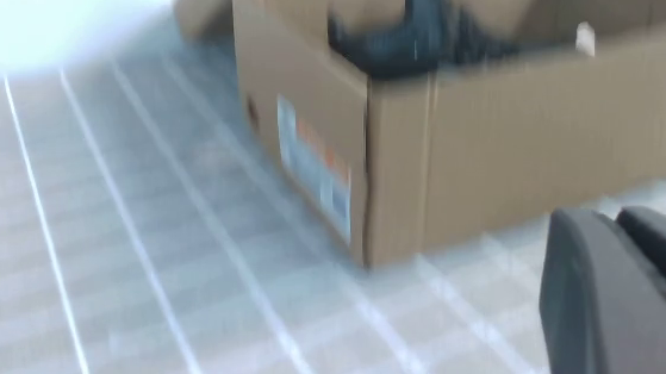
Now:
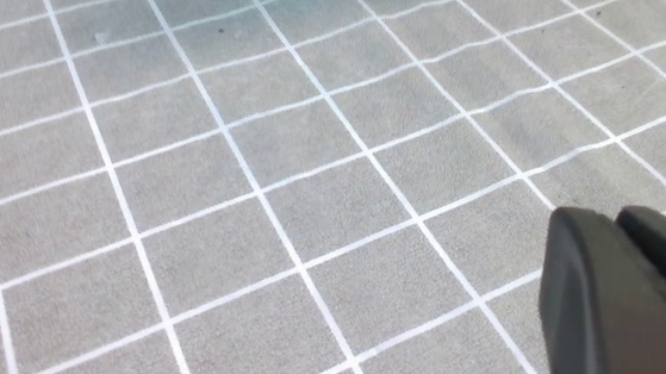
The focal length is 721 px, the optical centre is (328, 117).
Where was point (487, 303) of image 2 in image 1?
out of view
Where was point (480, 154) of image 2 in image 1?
out of view
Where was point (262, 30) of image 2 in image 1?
[262, 320]
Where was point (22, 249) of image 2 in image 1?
out of view
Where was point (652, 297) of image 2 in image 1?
on the gripper
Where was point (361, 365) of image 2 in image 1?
out of view
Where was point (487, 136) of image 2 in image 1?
out of view
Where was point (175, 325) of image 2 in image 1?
out of view
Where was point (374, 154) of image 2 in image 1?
out of view
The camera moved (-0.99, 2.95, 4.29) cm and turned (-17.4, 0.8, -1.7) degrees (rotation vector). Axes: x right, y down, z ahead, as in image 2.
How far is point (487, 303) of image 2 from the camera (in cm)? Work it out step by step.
Match in image 1: out of view, so can't triangulate
Estimated depth ≈ 25.0 cm
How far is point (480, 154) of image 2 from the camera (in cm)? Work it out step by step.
Match in image 1: out of view, so can't triangulate
Estimated depth ≈ 30.0 cm
